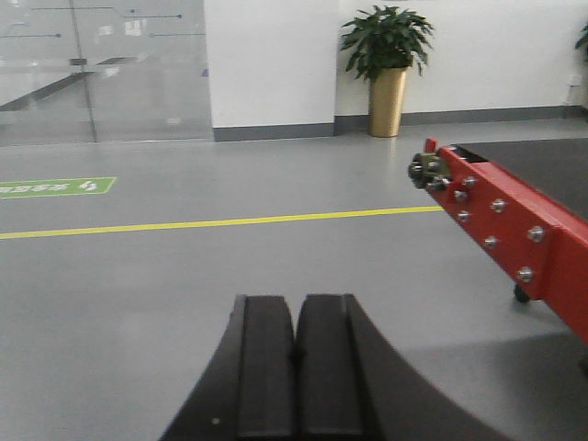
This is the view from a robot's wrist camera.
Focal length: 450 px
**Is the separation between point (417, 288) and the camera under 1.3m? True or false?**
false

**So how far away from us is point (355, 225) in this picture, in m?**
2.146

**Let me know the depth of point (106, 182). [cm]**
265.2

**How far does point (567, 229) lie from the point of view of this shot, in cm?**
55.3

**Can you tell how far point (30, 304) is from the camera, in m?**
1.615

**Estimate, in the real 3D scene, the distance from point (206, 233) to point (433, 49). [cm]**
240.5

